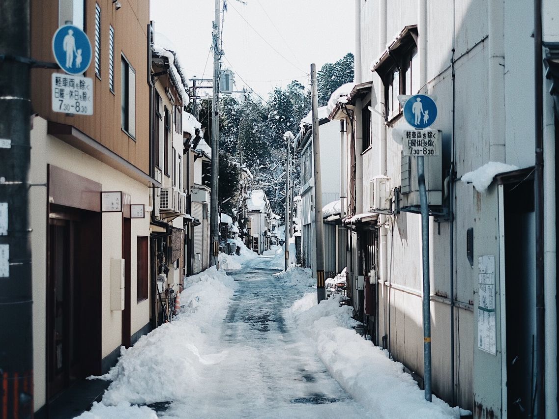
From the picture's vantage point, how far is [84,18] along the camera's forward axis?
957cm

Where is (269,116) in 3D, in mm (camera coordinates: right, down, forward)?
(-1144, -10832, 71944)

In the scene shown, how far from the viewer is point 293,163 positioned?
223ft

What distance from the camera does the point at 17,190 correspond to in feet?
15.6

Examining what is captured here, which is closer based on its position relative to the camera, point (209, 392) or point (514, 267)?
point (514, 267)

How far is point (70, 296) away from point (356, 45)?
10.6 metres

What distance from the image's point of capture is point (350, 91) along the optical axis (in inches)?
639

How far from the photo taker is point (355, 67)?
17.4 m

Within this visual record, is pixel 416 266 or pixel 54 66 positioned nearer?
pixel 54 66

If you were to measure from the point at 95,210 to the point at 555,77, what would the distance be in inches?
291

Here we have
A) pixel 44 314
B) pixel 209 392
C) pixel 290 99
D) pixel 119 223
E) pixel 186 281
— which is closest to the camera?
pixel 44 314

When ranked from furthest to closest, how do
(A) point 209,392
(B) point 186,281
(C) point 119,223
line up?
(B) point 186,281 > (C) point 119,223 > (A) point 209,392

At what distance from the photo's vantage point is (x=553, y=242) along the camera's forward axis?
6.19 m

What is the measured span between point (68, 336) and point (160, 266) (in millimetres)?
8144

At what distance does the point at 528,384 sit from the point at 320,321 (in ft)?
33.3

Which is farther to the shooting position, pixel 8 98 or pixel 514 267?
pixel 514 267

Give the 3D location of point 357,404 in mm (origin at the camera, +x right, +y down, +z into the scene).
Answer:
(1188, 2985, 9431)

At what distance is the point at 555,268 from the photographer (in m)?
6.17

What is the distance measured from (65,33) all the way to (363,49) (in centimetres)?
1232

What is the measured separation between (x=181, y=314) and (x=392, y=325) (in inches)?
325

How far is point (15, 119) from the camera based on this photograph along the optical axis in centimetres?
476

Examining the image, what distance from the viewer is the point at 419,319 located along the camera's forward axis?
10449 mm

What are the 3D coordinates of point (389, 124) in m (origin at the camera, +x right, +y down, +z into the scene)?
(2.26, -1.75, 12.66)
